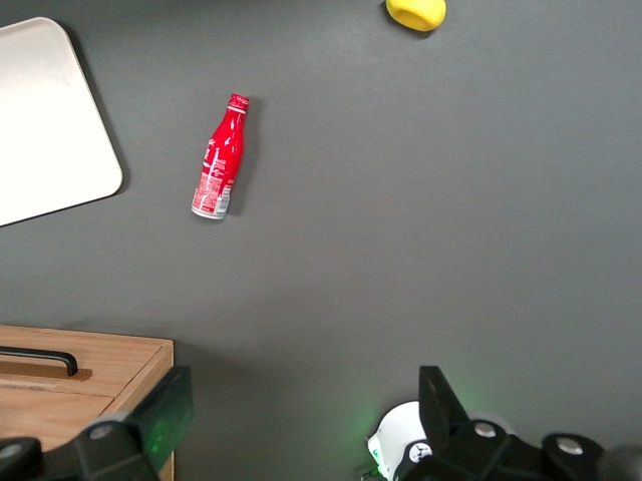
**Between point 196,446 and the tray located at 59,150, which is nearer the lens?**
the tray located at 59,150

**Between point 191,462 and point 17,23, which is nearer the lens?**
point 17,23

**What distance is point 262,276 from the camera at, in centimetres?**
65.2 cm

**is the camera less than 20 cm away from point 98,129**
no

